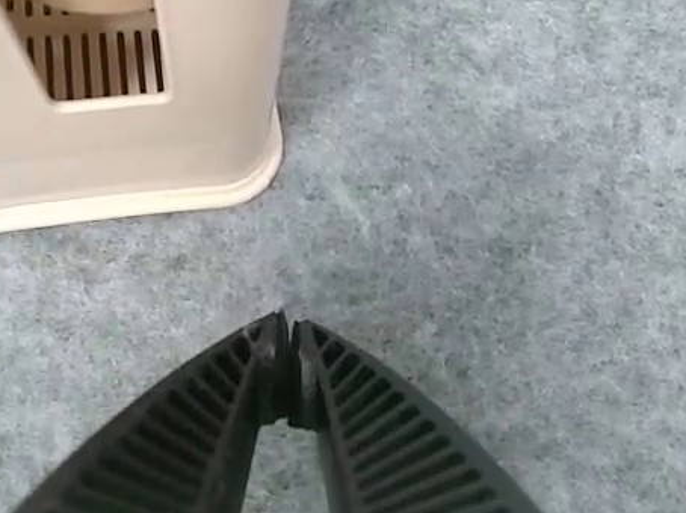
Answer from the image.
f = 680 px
How much farther the point at (543, 18) is than the point at (173, 362) from the camera: four centimetres.
From the lens, the point at (256, 103) is about fourteen centimetres away.
The point at (58, 403) has a depth from the camera of sixteen centimetres.
The point at (218, 208) appears at a camera distance of eighteen centimetres.
